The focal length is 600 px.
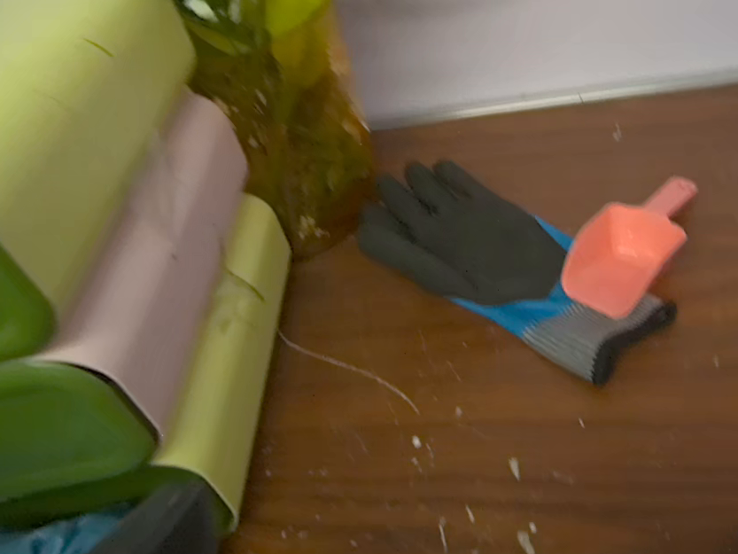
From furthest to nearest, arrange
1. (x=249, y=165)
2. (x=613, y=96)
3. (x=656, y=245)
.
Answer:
(x=613, y=96), (x=249, y=165), (x=656, y=245)

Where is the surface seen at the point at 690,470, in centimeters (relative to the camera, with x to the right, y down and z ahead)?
(16.2, 8.9, 29.5)

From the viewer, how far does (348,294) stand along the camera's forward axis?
18.01 inches

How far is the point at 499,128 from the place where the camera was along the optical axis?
560mm

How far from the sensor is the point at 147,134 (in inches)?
12.79

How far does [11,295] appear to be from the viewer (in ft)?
0.766

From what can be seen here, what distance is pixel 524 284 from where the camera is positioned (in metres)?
0.388

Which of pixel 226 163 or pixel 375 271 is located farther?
pixel 375 271

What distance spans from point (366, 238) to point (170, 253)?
0.158 m

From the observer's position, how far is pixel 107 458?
0.940ft

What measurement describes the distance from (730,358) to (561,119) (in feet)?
0.924

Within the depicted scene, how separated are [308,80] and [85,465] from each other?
26.8 centimetres

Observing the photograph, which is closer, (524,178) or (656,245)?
(656,245)

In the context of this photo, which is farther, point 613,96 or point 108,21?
point 613,96

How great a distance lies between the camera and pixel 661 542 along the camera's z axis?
279 mm

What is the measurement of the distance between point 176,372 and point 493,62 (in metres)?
0.403

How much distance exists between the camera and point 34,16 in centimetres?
30.9

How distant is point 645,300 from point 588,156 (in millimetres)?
177

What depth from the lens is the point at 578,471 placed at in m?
0.314

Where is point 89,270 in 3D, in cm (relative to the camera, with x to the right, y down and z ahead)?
(-11.8, -0.5, 27.9)

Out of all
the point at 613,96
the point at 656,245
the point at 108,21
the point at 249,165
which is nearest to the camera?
the point at 108,21

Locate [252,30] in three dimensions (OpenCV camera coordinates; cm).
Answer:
(-7.6, -15.6, 39.5)

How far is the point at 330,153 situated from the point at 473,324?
17.7 centimetres
